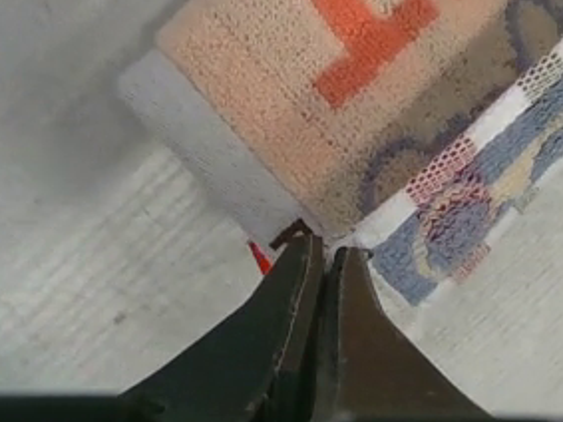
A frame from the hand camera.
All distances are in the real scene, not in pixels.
- What distance separates the spot at (12, 349) from the spot at (446, 247)?
- 0.123 meters.
- How far does the camera sit from the spot at (98, 44)?
- 0.197 meters.
- Check if the spot at (446, 247) is closer to camera than the spot at (12, 349). Write 1 for yes and 0 for no.
- 1
- Less than 0.1 meters from the camera: is that where the spot at (112, 116) is? Write 1 for yes and 0 for no.
- 0
- Depth to the spot at (378, 72), please.
- 0.194 meters.
- Is the spot at (241, 315) at a shallower depth than the spot at (54, 317)? Write 1 for yes and 0 for no.
- 1
